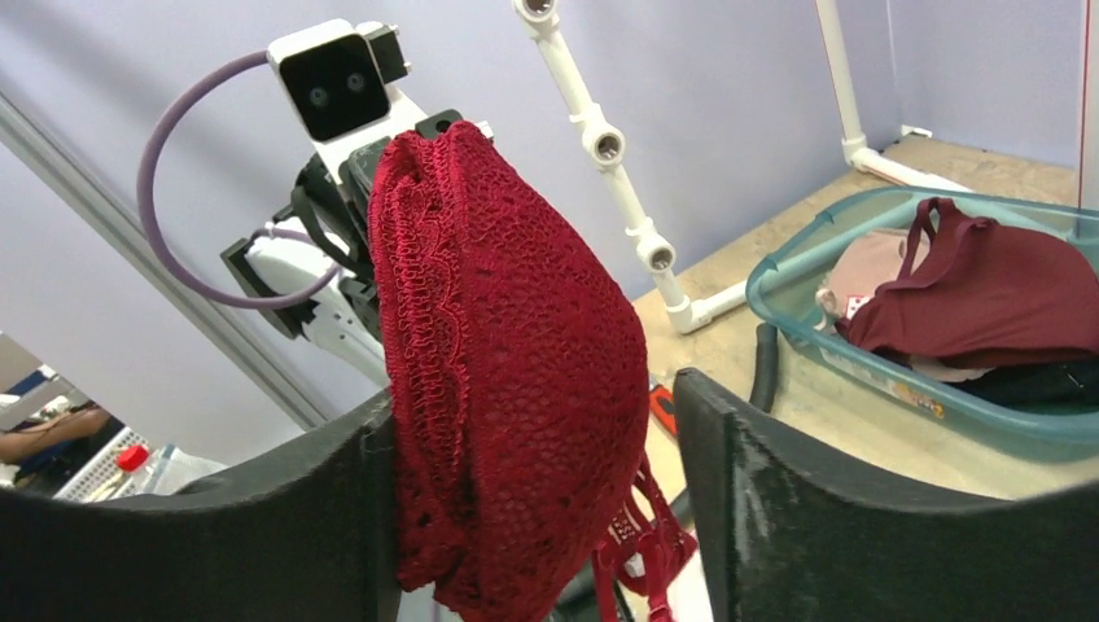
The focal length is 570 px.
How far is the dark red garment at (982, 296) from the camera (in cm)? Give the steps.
Actual span ≈ 13.1 cm
Edge pixels: (957, 367), (1008, 225)
Apparent span = √((1008 − 957)² + (367 − 225)²) = 151 px
Distance = focal length × actual span ÷ apparent span = 570 × 13.1 ÷ 151 = 49.5 cm
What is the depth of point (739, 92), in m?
0.804
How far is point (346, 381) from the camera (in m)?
0.835
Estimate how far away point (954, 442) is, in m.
0.487
